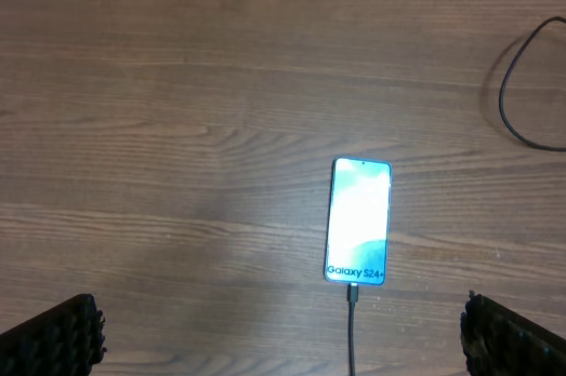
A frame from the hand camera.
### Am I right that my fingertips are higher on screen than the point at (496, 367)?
yes

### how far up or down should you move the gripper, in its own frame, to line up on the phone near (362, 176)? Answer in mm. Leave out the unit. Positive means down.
110

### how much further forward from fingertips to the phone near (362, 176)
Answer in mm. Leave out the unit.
345

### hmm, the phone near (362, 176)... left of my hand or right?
right

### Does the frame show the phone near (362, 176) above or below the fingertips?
above

